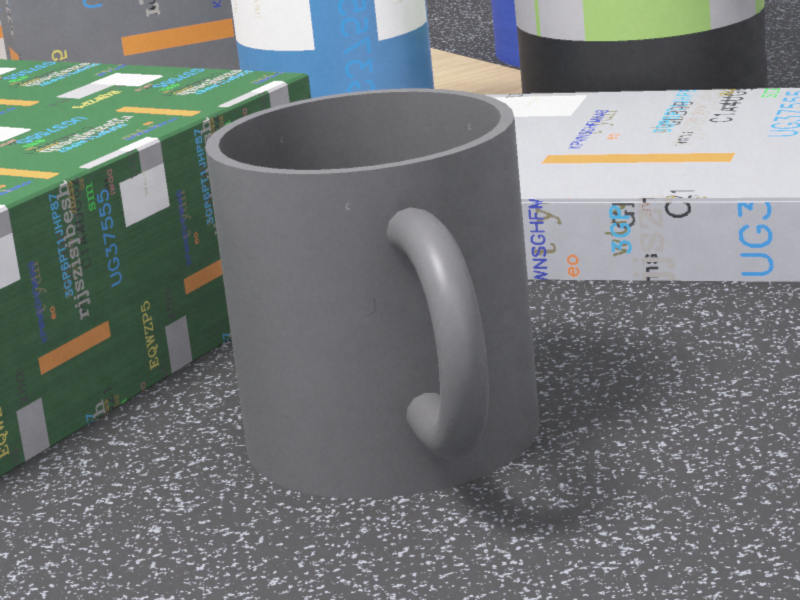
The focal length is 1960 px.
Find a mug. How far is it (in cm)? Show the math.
Location: (363, 295)
Endpoints: (228, 309), (527, 279)
Apparent size = √((527 − 228)² + (309 − 279)²) = 301 px
Physical size ≈ 6.9 cm
Distance from the camera = focal length × physical size / apparent size = 1960 × 6.9 / 301 = 44.9 cm
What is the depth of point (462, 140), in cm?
46.8
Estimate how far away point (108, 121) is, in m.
0.527
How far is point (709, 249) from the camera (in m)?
0.543
